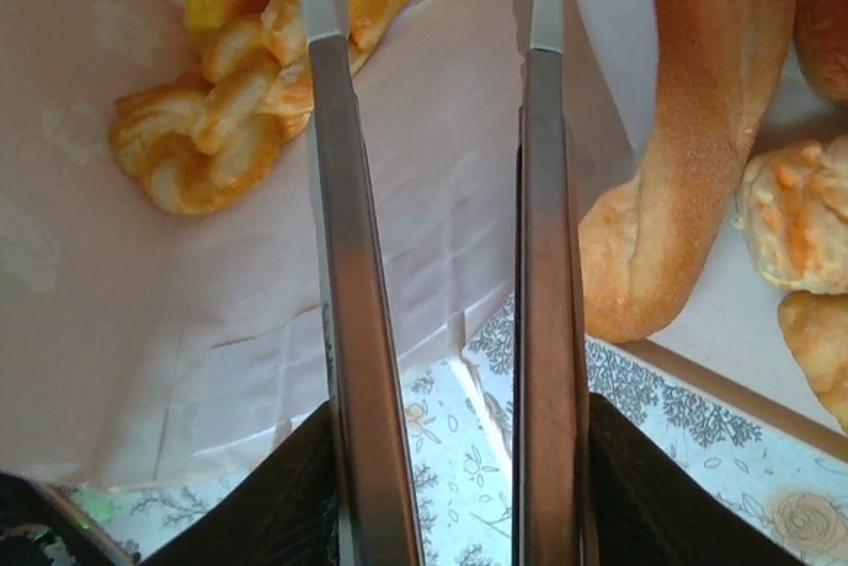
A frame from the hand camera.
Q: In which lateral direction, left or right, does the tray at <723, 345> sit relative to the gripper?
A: From what I can see, right.
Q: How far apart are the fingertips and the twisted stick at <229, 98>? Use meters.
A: 0.157 meters, roughly.
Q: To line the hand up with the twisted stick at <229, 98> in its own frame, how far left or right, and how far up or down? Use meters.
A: It's 0.082 meters left and 0.024 meters up.
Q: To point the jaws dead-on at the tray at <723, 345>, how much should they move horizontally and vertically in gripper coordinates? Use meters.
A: You'd move 0.122 meters right and 0.089 meters down.
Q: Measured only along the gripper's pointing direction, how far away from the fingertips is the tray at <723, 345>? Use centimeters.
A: 13.5 centimeters along the approach axis.
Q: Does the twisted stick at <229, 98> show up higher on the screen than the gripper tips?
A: Yes.
